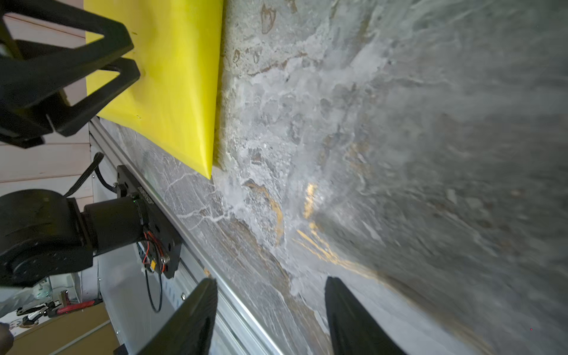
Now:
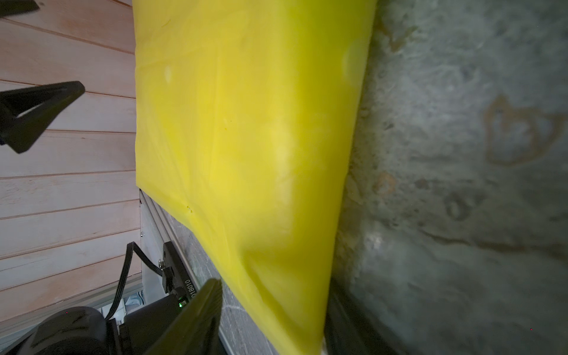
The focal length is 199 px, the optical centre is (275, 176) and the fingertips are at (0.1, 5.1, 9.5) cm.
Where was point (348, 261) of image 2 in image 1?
[226, 105]
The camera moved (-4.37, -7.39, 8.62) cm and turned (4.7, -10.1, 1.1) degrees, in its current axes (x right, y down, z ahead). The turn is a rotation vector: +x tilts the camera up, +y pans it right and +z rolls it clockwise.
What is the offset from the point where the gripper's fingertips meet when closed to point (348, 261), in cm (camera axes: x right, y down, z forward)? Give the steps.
Match in image 1: (226, 105)
Lens distortion: small, but non-square pixels can throw off triangulation
Depth by eye ≈ 8.6 cm
Right of the camera ≈ 3.2 cm
Down from the camera ≈ 3.4 cm
From the fingertips = (right, down, depth) - fingertips = (3.2, 3.4, 8.6) - (0.1, 5.1, 9.5) = (3.1, -1.7, -0.9) cm
Is that point where the fingertips would close? no
